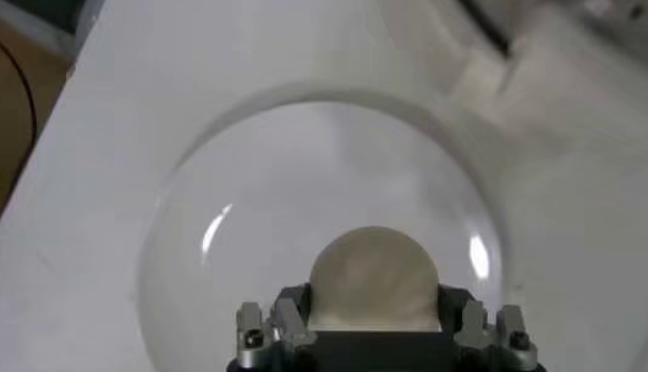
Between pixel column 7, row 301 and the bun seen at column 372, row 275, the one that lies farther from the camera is pixel column 7, row 301.
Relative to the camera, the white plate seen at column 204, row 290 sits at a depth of 36.2 cm.
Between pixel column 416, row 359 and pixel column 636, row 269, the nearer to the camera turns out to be pixel column 416, row 359.
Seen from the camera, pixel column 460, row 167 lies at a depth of 33.8 cm.
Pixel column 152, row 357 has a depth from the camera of 35.1 cm.
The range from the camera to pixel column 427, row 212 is 35.4 cm.
